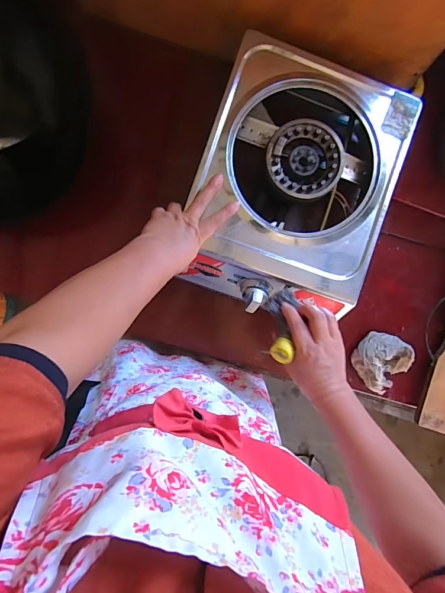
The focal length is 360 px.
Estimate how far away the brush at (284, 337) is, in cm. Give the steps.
Edge pixels: (284, 287), (283, 365)
True span parallel to the image plane ≈ 11.0 cm
Span in the image = √((284 - 283)² + (365 - 287)²) = 78 px
Distance = focal length · true span / span in the image = 360 · 11.0 / 78 = 50.8 cm
